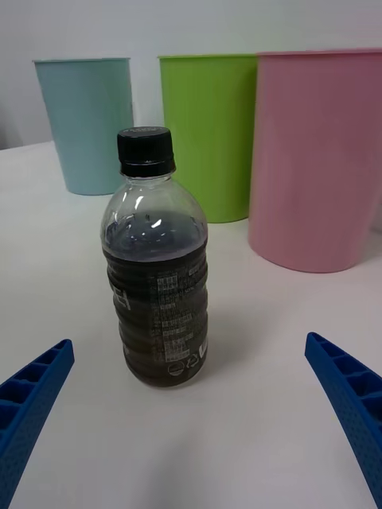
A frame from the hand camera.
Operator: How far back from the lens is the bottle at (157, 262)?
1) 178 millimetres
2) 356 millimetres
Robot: 1) 178 millimetres
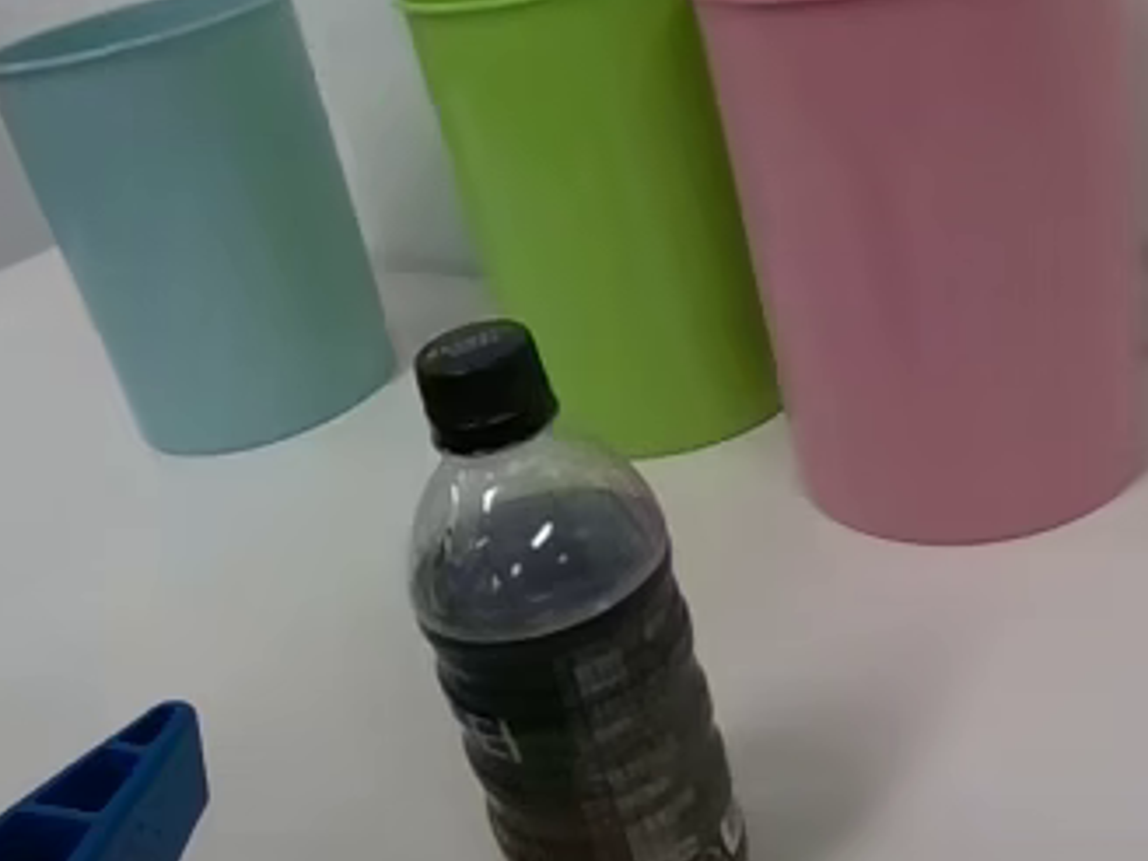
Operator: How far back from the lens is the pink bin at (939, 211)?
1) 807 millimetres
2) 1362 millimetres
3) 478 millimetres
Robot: 3) 478 millimetres
